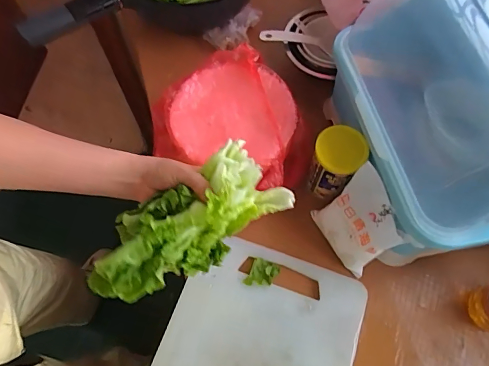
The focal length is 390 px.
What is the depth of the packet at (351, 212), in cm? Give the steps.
Opposite edges: (331, 247), (389, 199)
Real size ≈ 10.8 cm
Size in pixels = √((389 − 331)² + (247 − 199)²) = 75 px
Distance = focal length × real size ÷ size in pixels = 390 × 10.8 ÷ 75 = 56.2 cm
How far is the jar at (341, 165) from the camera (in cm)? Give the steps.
Opposite edges: (358, 131), (309, 188)
Real size ≈ 11.7 cm
Size in pixels = √((358 − 309)² + (188 − 131)²) = 75 px
Distance = focal length × real size ÷ size in pixels = 390 × 11.7 ÷ 75 = 60.8 cm
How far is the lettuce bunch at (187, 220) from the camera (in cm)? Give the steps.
Opposite edges: (91, 289), (262, 172)
Real size ≈ 22.1 cm
Size in pixels = √((262 − 91)² + (289 − 172)²) = 207 px
Distance = focal length × real size ÷ size in pixels = 390 × 22.1 ÷ 207 = 41.6 cm
